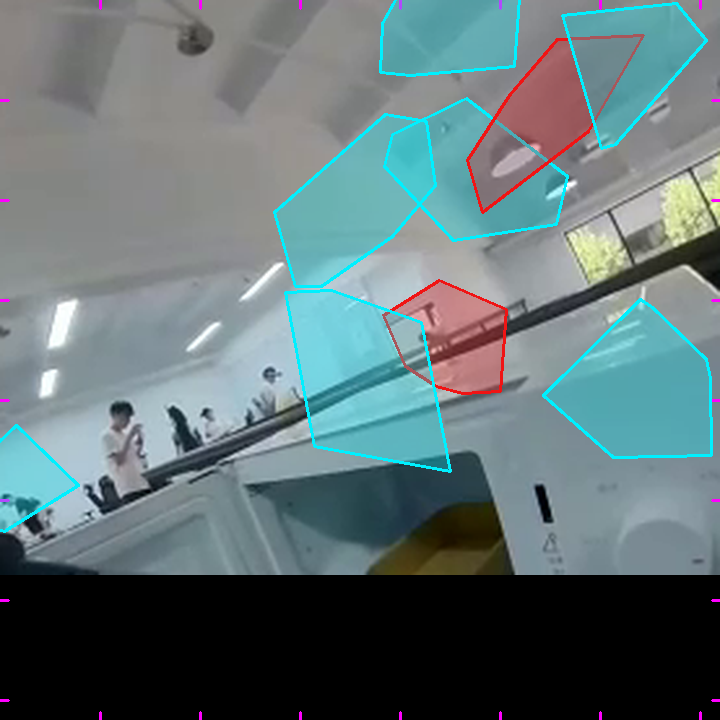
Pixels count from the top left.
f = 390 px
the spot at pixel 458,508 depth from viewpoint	0.4 m.
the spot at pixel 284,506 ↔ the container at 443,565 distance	0.2 m.
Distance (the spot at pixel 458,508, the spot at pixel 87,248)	2.4 m.
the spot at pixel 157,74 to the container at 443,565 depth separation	2.4 m.
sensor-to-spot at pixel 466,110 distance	5.1 m.
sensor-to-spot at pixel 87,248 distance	2.0 m.
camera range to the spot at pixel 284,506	0.4 m.
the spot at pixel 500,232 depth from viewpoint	6.6 m.
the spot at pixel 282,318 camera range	5.6 m.
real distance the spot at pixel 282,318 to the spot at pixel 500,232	3.6 m.
